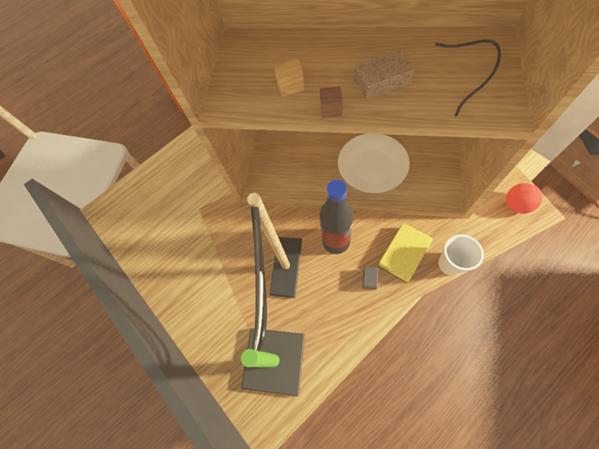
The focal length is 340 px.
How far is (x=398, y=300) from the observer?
661 mm

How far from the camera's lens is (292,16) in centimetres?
56.5

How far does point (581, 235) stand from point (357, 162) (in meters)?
1.232

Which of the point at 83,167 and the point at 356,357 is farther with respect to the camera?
the point at 83,167

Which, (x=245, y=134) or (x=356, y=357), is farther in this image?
(x=245, y=134)

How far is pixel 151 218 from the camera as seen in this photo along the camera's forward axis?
78.8 cm

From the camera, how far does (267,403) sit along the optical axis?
613 millimetres

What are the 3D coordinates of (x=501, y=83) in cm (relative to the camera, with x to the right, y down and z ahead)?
(29.6, -20.7, 49.4)

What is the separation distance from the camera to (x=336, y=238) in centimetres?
62.4

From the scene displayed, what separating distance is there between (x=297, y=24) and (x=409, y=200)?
405 mm

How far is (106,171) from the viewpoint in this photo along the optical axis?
119.6 centimetres

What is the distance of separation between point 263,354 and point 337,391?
35.71 inches

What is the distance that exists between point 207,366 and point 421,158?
630mm

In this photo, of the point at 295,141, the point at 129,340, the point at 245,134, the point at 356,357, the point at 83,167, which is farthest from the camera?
the point at 83,167

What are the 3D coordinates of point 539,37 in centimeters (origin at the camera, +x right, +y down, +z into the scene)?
(32.7, -25.4, 45.9)

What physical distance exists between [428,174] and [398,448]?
0.994 metres

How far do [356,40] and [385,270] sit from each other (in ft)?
1.386

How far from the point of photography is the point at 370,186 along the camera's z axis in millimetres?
736

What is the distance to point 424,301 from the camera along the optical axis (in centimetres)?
135.9

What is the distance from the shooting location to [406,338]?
1312 millimetres

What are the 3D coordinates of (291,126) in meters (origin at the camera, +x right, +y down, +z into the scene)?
(-0.012, -0.146, 0.505)

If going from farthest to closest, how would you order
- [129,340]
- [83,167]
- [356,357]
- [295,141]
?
[83,167]
[295,141]
[356,357]
[129,340]
